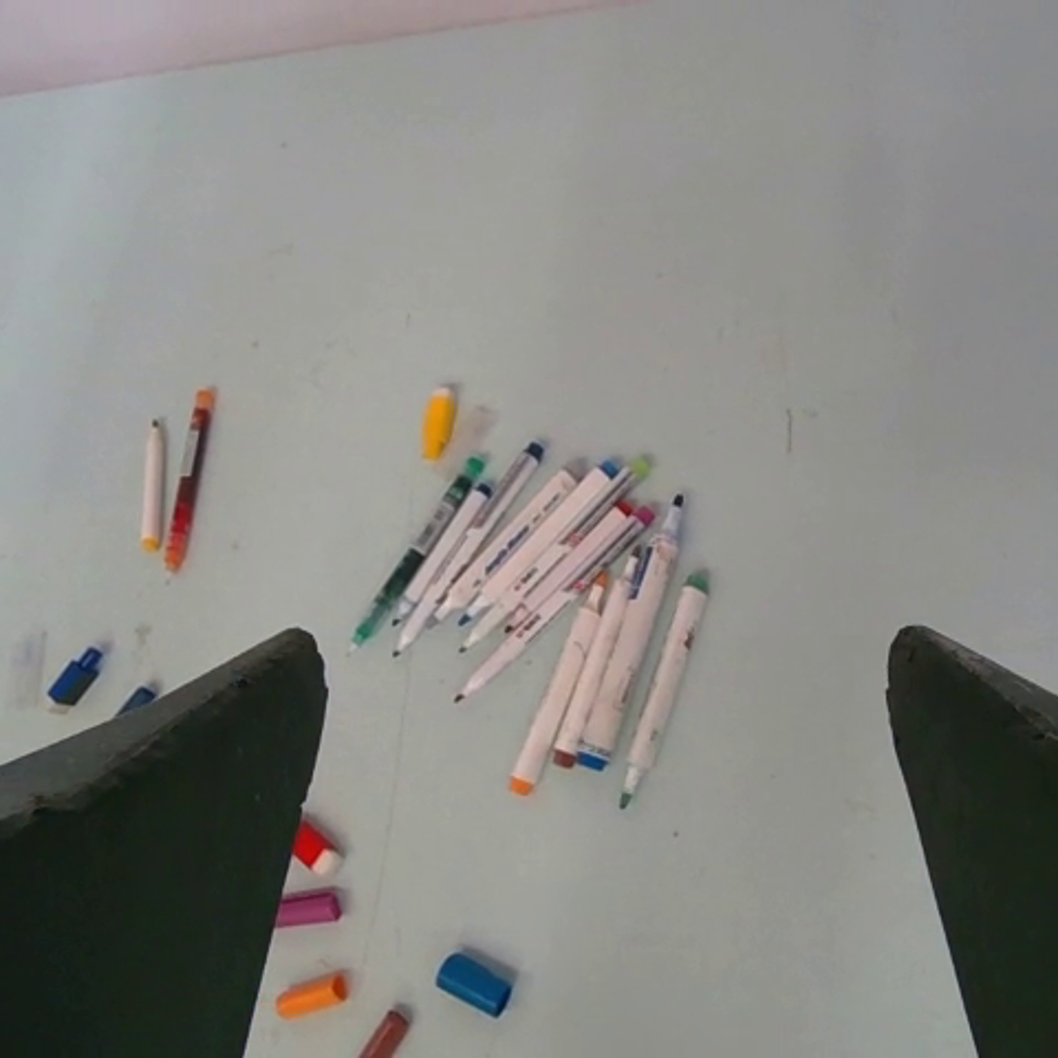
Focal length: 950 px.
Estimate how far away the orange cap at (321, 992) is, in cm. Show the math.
Real size ~ 3.5 cm
Opposite edges: (276, 1008), (347, 984)
Size in pixels = sqrt((347 - 276)**2 + (1008 - 984)**2) = 75 px
Depth = focal length * real size / size in pixels = 950 * 3.5 / 75 = 44.3 cm
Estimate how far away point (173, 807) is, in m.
0.099
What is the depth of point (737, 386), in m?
0.495
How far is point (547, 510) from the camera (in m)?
0.487
